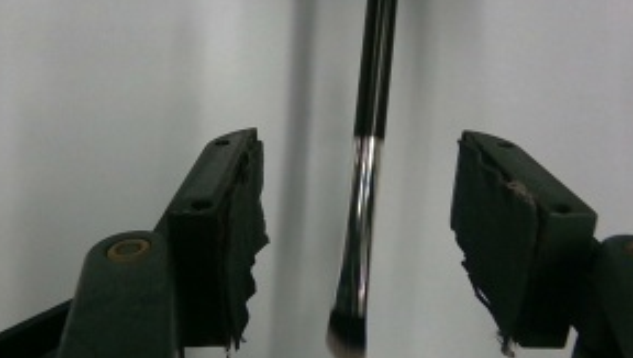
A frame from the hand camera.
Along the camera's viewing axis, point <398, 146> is 16.6 centimetres out.
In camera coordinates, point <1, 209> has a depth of 15.9 centimetres.
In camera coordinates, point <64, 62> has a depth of 15.9 centimetres.
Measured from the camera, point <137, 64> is 16.0 centimetres away.
